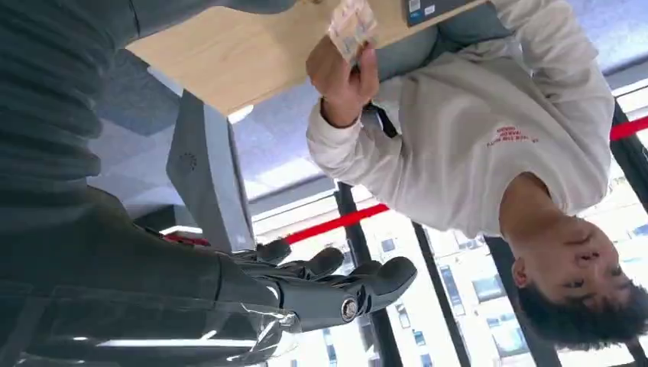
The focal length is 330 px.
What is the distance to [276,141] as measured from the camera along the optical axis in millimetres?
2562

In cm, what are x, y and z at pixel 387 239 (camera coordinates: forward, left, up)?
(338.0, -63.8, -54.9)

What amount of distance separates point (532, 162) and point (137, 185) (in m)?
2.766

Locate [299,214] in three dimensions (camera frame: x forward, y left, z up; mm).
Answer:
(3981, 295, -342)

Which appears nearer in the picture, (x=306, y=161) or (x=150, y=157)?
(x=150, y=157)

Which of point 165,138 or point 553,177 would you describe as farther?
point 165,138

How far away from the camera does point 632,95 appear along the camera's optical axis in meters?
2.586

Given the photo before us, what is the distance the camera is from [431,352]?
2954 mm

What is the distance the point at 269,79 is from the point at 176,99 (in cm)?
138.5

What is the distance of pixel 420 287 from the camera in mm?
3138

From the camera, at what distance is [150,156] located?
226.0cm

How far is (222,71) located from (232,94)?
6.9 cm

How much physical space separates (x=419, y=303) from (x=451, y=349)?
451 mm

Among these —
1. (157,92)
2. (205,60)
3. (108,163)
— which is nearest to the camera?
(205,60)

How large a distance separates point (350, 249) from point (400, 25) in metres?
3.056

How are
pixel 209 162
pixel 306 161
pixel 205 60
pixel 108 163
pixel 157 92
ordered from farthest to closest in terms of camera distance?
pixel 306 161, pixel 108 163, pixel 157 92, pixel 209 162, pixel 205 60

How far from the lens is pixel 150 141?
208.4 centimetres

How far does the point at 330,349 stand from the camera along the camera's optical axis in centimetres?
323.5

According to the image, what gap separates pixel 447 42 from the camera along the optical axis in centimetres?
84.9

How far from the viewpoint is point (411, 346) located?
9.847ft

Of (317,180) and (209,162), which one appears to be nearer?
(209,162)

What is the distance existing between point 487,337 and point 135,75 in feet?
10.474

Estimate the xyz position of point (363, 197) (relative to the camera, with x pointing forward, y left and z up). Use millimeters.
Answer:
(3779, -443, -133)
